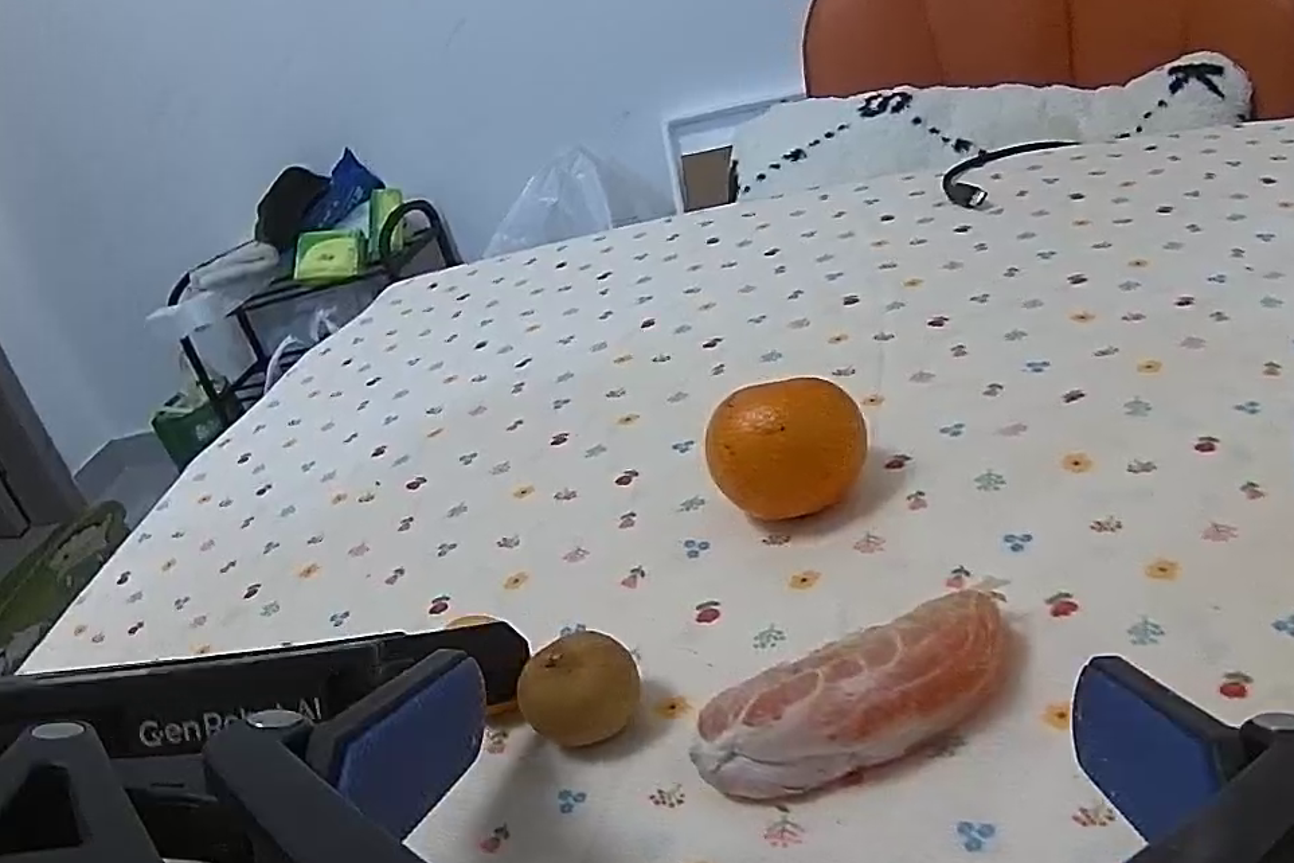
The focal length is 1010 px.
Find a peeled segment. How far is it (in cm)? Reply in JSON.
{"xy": [856, 710], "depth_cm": 18.7}
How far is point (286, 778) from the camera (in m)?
0.075
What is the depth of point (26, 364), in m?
2.203
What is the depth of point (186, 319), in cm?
183.2
